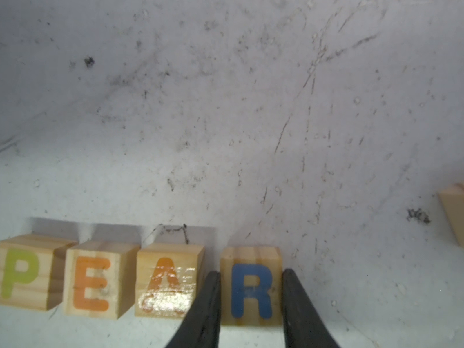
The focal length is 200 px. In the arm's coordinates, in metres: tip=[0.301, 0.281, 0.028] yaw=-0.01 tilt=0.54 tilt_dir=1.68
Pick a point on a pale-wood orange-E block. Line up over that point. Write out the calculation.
Pale-wood orange-E block: pixel (101, 264)
Where the gripper would land: (250, 281)
Error right in the picture ≈ -0.074 m
Error up in the picture ≈ 0.007 m
Picture right, in the arm's axes = (cos(yaw), sin(yaw)) = (cos(-0.01), sin(-0.01)) = (1.000, -0.010)
Picture up, in the arm's axes = (-sin(yaw), cos(yaw)) = (0.010, 1.000)
Move = error right × picture right + error up × picture up = -0.074 × (1.000, -0.010) + 0.007 × (0.010, 1.000) = (-0.074, 0.008) m
Goal = tip + move = (0.301, 0.281) + (-0.074, 0.008) = (0.227, 0.289) m
Length of the move = √((-0.074)² + 0.008²) = 0.074 m
Lined up before the move (within 0.02 m)? 0.074 ≥ 0.02, so no
